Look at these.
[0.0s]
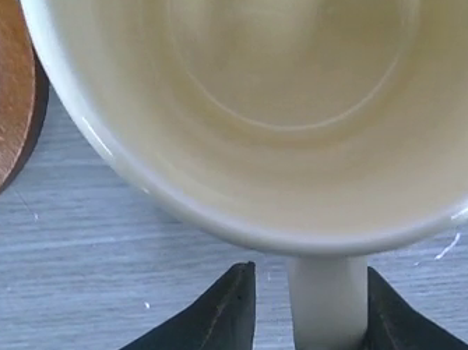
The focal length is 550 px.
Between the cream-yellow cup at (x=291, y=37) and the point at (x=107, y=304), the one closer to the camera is the cream-yellow cup at (x=291, y=37).
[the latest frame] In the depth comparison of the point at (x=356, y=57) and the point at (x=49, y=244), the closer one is the point at (x=356, y=57).
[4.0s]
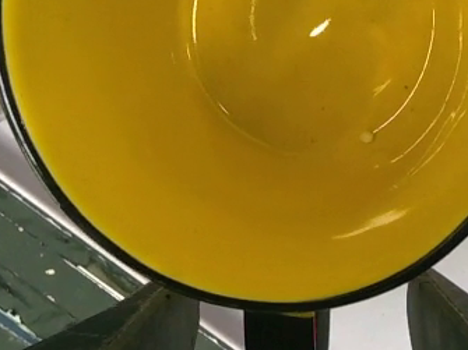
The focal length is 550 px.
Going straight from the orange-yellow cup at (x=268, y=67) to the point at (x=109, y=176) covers 6.3 cm.
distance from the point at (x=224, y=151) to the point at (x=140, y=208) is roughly 3.9 cm
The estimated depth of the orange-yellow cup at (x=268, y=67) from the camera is 15.4 cm.
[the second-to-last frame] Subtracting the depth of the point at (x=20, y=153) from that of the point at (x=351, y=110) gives -2.3 cm.
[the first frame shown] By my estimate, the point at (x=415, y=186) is 8.7 cm from the camera.
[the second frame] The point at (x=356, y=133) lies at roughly 15.2 cm from the camera.
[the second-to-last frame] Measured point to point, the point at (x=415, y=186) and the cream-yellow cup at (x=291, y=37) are 7.4 cm apart.
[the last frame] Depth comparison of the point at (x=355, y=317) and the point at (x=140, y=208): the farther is the point at (x=355, y=317).
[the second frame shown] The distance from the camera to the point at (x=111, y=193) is 10.9 cm.
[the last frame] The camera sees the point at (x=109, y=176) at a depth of 11.1 cm.
